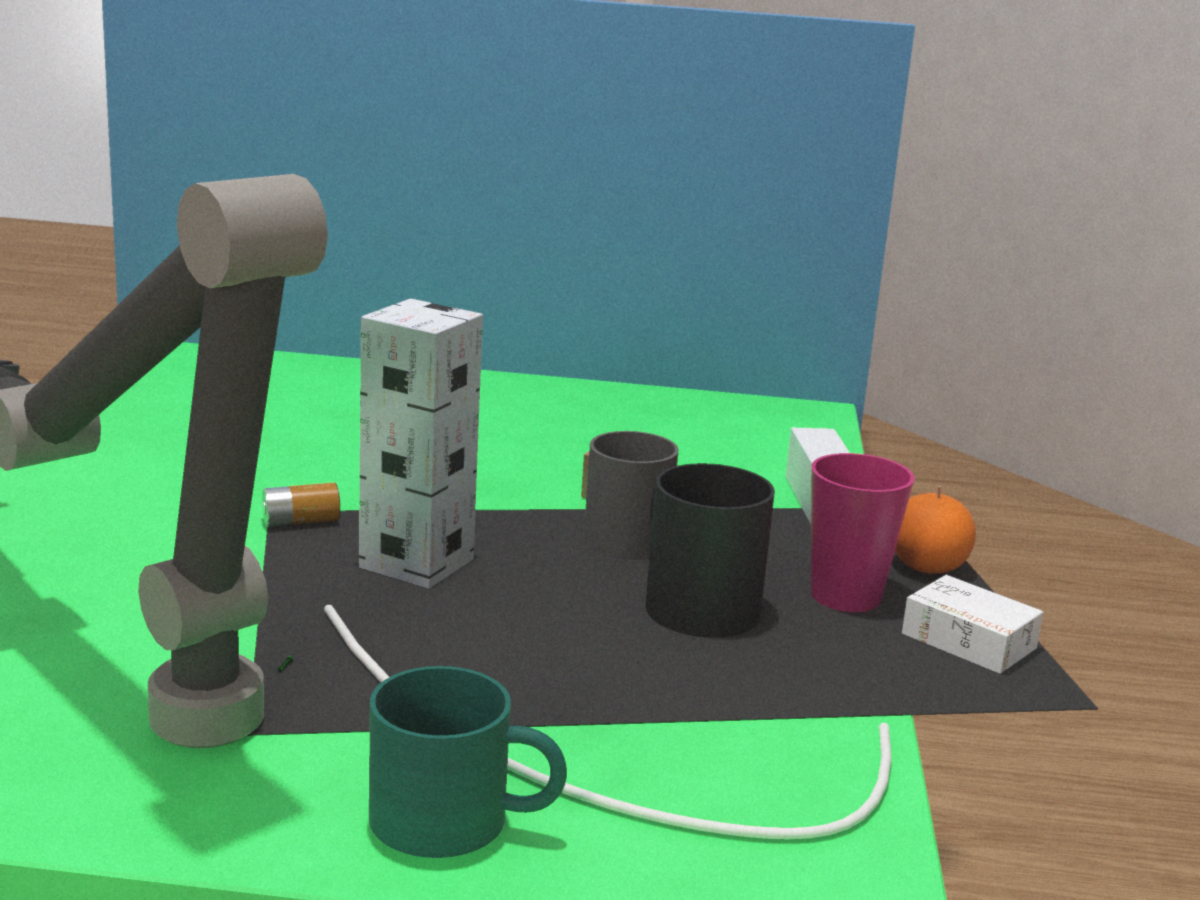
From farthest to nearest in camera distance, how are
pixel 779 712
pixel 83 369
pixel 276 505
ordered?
pixel 276 505 → pixel 779 712 → pixel 83 369

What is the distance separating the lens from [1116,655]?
3040 millimetres

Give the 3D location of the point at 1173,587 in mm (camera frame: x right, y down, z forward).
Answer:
(1276, 306, 3363)

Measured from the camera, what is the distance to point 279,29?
1600 mm

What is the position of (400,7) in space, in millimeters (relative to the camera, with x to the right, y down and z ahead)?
(-209, -463, 1580)

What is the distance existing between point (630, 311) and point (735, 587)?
60.2 cm

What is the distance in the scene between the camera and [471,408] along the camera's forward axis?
118.3 cm

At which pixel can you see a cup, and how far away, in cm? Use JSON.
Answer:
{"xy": [855, 527], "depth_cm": 116.2}

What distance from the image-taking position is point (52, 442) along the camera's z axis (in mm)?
1026

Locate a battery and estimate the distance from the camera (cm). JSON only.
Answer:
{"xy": [301, 504], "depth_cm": 126.7}

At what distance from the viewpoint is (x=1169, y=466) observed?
3.611m

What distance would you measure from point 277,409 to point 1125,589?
2355 millimetres

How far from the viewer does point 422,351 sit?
112.1cm

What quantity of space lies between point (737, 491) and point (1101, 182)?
9.021 ft

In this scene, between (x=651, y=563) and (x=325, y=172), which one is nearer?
(x=651, y=563)

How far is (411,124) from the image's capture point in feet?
5.322

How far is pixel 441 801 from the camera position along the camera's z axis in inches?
33.70

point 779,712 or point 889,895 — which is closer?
point 889,895

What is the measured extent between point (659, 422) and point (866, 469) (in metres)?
0.399
